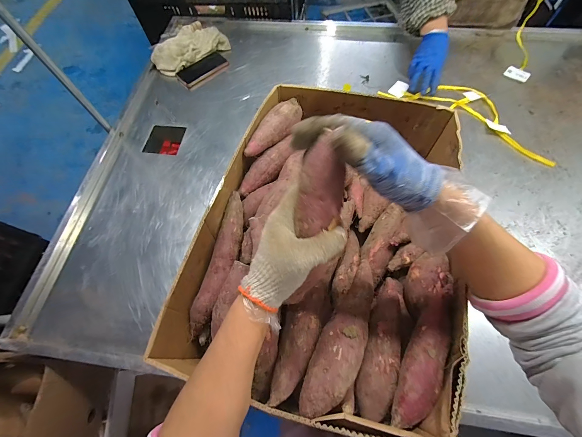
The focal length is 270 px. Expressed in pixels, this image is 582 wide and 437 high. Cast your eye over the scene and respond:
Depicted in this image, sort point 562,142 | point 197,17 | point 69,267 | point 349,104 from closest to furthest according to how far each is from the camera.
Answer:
point 349,104
point 69,267
point 562,142
point 197,17

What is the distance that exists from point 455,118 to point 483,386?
0.471 m

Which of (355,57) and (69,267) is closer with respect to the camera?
(69,267)

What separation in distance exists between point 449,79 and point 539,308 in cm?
80.8

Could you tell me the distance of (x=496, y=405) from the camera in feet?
1.503

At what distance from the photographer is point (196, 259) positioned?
1.333 feet

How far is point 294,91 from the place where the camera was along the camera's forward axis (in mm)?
524

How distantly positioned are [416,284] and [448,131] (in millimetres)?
282

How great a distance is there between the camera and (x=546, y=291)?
25.0cm

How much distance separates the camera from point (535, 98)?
2.482 feet

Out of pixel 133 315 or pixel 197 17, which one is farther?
pixel 197 17

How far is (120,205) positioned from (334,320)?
59.3cm

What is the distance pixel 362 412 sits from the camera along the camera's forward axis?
1.121ft

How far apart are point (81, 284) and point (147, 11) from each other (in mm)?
966

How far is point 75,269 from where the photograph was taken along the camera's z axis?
59.5 centimetres

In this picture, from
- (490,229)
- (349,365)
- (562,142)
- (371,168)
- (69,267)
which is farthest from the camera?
(562,142)

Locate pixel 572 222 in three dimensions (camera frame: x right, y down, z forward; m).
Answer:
(0.622, 0.009, 0.591)

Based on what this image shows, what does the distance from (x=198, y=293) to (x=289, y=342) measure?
0.165 meters

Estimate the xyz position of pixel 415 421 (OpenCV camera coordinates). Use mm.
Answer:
(144, 234, 308)

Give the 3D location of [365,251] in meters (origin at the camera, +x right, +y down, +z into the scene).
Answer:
(0.134, 0.059, 0.479)

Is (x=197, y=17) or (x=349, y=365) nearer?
(x=349, y=365)

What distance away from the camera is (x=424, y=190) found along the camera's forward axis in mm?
239

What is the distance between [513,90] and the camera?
29.66 inches
